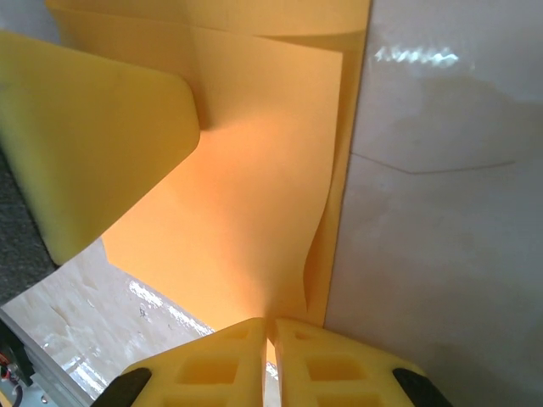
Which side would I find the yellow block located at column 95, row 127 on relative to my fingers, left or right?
left
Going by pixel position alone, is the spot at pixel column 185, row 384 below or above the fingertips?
below
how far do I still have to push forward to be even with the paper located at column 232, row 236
8 mm
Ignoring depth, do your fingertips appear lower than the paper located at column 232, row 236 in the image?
yes
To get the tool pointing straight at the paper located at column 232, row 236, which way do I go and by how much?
left 11 mm / up 27 mm
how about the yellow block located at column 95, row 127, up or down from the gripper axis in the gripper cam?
up
